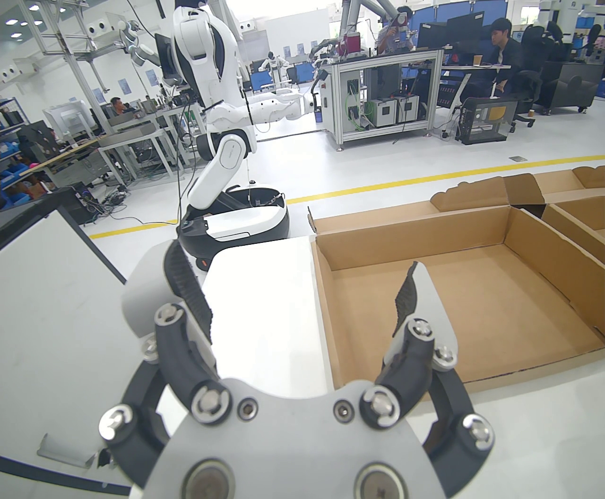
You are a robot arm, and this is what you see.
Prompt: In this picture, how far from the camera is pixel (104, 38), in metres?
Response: 3.102 m.

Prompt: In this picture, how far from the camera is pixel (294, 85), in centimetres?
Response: 497.6 cm.

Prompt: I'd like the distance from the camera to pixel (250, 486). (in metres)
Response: 0.042 m.

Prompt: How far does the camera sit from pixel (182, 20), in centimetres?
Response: 77.7 cm.

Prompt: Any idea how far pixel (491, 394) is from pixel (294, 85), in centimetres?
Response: 617.2 cm.

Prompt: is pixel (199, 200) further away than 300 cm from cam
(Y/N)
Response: N.

